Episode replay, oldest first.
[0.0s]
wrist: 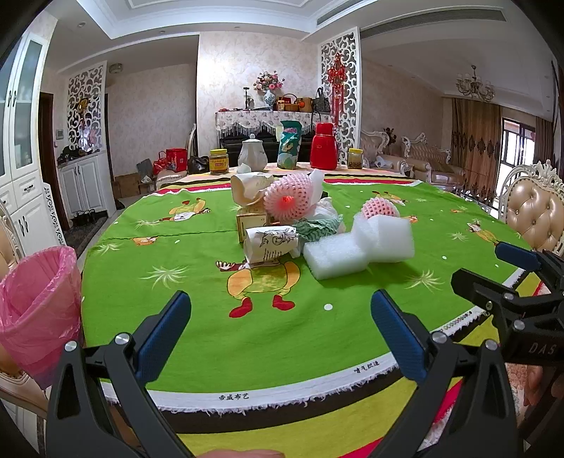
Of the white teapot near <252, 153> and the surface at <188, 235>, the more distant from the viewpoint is the white teapot near <252, 153>.
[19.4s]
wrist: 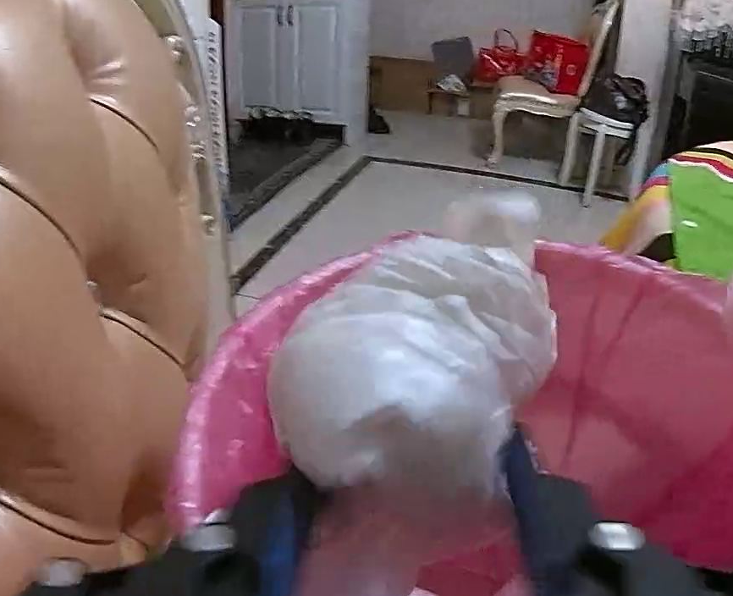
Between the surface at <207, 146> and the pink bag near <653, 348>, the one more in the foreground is the pink bag near <653, 348>.
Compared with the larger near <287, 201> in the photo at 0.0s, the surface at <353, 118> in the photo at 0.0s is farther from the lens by 200 cm.
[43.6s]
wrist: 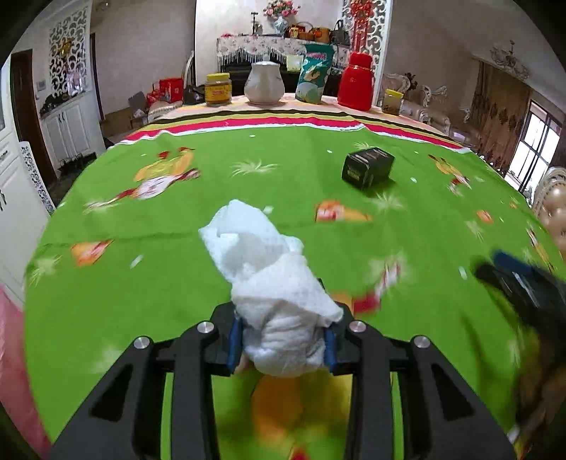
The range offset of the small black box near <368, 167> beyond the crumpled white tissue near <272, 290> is 18 cm.
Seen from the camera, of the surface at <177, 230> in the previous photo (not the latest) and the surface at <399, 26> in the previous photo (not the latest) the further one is the surface at <399, 26> in the previous photo (not the latest).
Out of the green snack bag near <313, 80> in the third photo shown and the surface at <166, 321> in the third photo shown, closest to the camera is the surface at <166, 321> in the third photo shown.
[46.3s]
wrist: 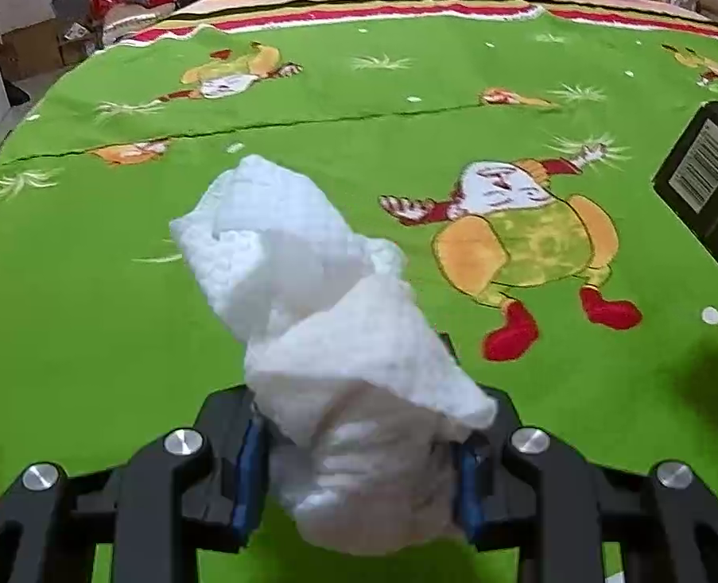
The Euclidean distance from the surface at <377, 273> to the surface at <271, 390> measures 3 cm.
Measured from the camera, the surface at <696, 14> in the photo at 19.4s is 179 cm away.
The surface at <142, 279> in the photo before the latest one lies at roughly 16 cm from the camera.
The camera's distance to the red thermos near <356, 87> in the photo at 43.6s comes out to 63 cm.
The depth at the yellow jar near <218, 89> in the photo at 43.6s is 55 cm.
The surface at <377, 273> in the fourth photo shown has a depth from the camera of 9 cm.
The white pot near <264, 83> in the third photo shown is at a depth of 53 cm.
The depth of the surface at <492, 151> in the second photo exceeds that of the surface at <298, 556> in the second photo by 294 cm.
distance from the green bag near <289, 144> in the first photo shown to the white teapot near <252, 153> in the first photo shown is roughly 20 cm
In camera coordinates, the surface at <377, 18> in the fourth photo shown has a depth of 56 cm.
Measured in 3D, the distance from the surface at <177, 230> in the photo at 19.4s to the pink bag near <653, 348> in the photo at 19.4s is 29 cm.
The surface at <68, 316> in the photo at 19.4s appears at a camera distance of 20 cm.
